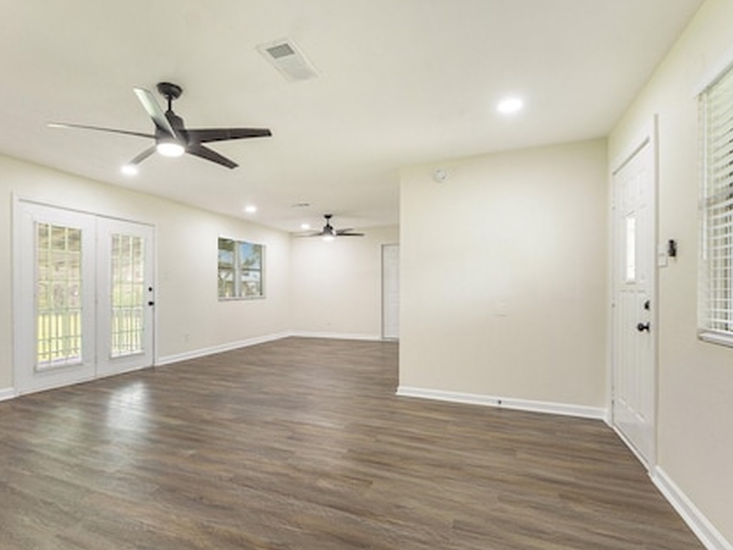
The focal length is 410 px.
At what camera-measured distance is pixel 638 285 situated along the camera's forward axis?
3.28 m

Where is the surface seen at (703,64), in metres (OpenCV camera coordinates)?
(1.60, -1.03, 2.34)

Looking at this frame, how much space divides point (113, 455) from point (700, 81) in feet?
13.5

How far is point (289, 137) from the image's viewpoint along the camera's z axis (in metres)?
3.73

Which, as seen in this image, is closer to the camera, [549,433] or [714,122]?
[714,122]

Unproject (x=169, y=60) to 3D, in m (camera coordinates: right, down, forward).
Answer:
(-1.22, -1.30, 2.36)

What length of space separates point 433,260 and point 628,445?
226cm

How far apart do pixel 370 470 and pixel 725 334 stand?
1982mm

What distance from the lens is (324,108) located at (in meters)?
3.15

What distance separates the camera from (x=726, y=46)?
2142 mm

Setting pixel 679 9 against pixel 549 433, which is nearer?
pixel 679 9

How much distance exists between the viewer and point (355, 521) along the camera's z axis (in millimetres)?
2106

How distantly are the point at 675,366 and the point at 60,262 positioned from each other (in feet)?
18.9

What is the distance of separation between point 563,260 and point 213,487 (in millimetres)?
3654

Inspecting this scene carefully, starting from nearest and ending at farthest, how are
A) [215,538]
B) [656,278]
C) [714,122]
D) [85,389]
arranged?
[215,538] → [714,122] → [656,278] → [85,389]

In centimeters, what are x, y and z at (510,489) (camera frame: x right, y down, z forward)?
(83, 131, 260)

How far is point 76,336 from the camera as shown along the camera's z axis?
4.59 metres

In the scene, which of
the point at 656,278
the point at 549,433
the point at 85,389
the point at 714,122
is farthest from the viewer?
the point at 85,389

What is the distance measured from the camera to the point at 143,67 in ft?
7.84

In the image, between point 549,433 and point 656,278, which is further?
point 549,433

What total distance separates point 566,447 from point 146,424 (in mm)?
3436

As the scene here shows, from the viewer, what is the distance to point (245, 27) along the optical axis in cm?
214

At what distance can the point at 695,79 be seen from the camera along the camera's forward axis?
95.7 inches
